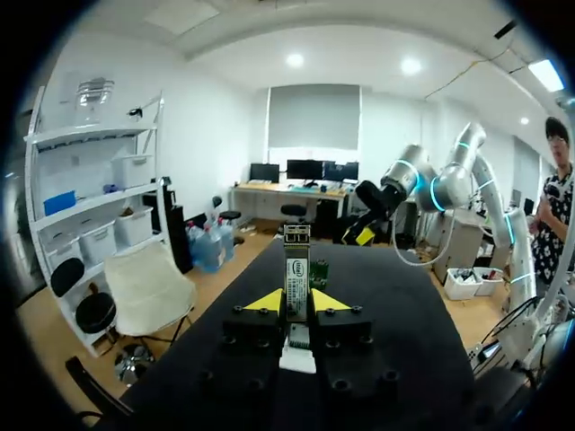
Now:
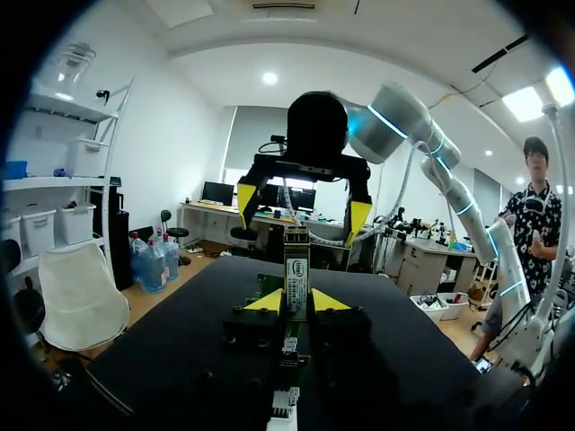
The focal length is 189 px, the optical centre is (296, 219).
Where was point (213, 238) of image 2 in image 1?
[264, 215]
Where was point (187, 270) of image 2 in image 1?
[241, 249]
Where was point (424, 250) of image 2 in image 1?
[462, 222]
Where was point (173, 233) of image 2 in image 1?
[226, 217]
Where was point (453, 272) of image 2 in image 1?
[490, 246]
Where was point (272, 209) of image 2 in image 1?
[319, 183]
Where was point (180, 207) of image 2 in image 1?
[230, 191]
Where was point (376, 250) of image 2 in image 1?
[420, 220]
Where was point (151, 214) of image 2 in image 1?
[203, 201]
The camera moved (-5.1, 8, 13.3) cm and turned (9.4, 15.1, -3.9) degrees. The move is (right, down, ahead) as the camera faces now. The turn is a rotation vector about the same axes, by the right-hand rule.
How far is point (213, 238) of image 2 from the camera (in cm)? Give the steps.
Match in image 1: (264, 215)
Lens distortion: too large to triangulate
Estimated depth ≈ 322.0 cm
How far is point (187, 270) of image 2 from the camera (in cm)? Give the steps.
Match in image 1: (241, 249)
Lens distortion: too large to triangulate
Estimated depth ≈ 195.3 cm
